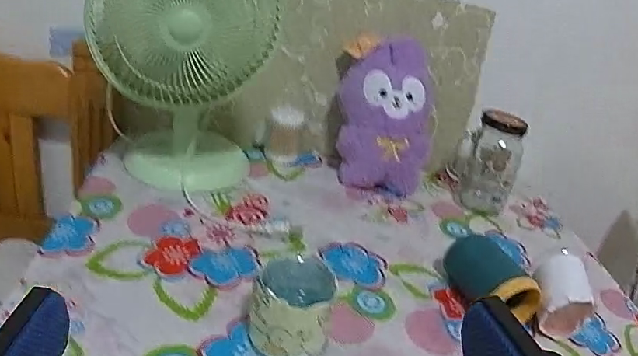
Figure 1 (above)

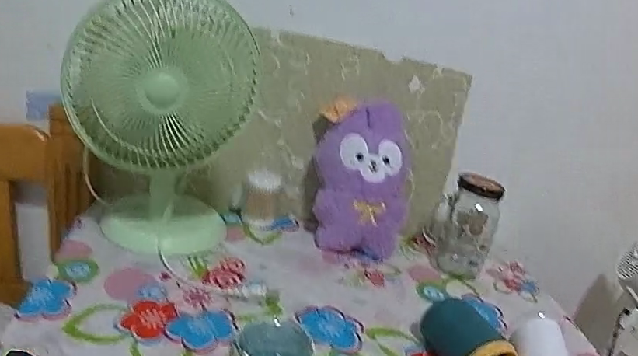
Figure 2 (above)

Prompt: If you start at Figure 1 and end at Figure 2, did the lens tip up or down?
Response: up

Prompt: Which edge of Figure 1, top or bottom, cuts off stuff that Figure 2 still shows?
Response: top

